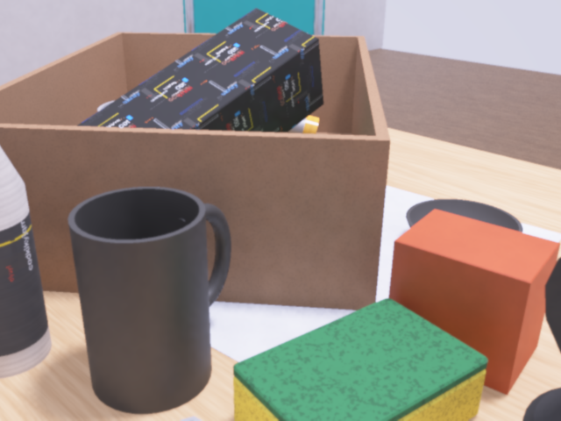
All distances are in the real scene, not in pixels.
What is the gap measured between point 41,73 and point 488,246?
406 millimetres

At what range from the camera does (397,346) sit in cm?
32.1

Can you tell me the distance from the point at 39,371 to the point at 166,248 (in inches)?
5.20

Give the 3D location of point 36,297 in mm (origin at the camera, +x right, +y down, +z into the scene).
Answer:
(-140, 50, 349)

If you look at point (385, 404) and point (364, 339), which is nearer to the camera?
point (385, 404)

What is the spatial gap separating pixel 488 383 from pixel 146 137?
246 millimetres

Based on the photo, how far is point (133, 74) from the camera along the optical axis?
76.3cm

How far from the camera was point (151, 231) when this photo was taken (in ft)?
1.156

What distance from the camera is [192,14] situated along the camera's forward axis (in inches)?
71.42

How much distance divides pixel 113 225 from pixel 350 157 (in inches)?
5.70

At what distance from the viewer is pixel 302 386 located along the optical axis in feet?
0.957

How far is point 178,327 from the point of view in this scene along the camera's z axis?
0.310m

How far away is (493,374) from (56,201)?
0.288 m

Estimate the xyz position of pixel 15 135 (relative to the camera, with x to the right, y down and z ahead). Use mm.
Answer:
(-168, -47, 385)

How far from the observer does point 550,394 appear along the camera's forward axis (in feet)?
0.963

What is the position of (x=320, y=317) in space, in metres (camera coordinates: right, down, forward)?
(0.026, 0.071, 0.408)

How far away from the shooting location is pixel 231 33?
500mm

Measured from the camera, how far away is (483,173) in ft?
2.161

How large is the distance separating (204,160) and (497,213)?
10.40 inches
